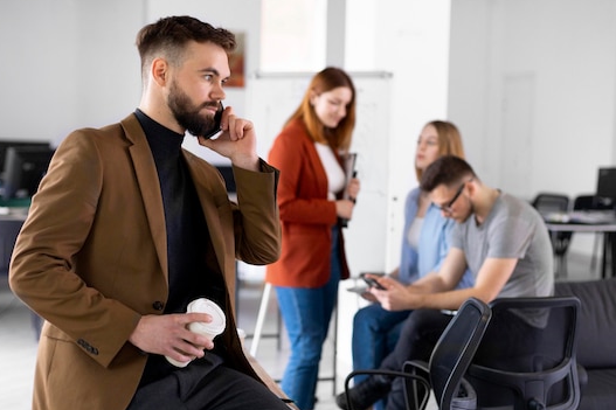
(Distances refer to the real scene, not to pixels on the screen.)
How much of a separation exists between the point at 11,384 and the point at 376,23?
10.4ft

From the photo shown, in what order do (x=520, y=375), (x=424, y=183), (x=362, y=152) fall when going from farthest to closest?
(x=362, y=152) > (x=424, y=183) > (x=520, y=375)

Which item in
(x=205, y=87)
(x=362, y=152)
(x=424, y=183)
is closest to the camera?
(x=205, y=87)

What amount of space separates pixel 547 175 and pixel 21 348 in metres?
6.68

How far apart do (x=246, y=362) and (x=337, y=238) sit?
1976mm

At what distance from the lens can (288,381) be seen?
4.05 meters

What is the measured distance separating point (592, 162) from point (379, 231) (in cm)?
521

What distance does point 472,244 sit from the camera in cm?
380

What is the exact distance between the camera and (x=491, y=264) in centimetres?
356

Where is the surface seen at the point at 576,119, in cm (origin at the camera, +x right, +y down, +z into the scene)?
(306, -97, 1057)

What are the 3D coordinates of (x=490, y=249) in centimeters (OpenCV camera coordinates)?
(71, 17, 359)

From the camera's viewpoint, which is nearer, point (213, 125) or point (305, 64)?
point (213, 125)

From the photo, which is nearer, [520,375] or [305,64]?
[520,375]

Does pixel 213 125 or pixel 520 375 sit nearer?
pixel 213 125

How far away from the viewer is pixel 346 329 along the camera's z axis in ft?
17.4

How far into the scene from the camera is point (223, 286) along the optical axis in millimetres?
2147

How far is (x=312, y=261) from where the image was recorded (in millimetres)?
3950

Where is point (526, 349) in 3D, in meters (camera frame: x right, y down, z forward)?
(0.75, 0.50, 3.18)

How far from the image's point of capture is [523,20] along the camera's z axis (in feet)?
35.2

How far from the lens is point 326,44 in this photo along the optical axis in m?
10.9

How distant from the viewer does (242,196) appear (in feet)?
7.26

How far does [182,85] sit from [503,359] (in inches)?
65.6

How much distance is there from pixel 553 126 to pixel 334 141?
23.3ft
